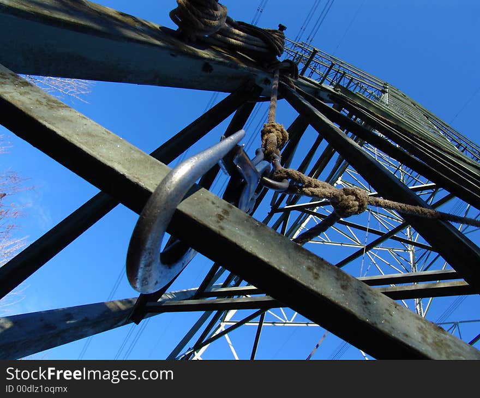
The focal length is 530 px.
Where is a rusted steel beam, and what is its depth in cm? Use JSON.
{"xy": [429, 290], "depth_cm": 323.1}
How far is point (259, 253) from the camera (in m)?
1.855
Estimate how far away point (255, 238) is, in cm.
189.5
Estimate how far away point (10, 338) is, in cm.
277.3
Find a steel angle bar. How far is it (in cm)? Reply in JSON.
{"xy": [214, 305], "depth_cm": 375.8}
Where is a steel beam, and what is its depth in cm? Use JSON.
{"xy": [410, 277], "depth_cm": 369.2}
